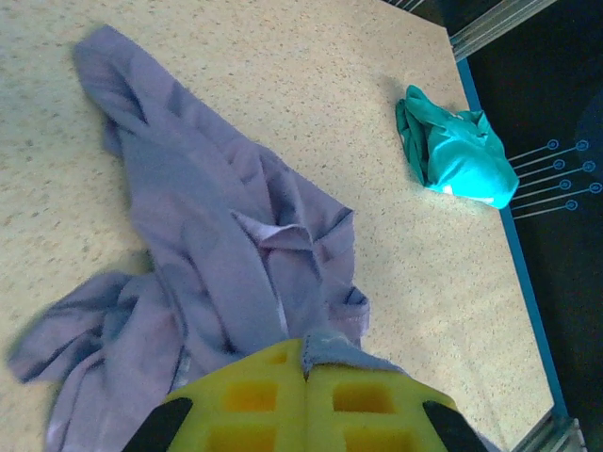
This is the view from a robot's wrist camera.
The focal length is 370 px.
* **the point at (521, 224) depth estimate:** 0.682 m
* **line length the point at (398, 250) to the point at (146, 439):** 0.434 m
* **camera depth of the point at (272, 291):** 0.276 m
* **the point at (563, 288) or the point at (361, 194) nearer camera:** The point at (361, 194)
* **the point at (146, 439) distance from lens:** 0.053 m
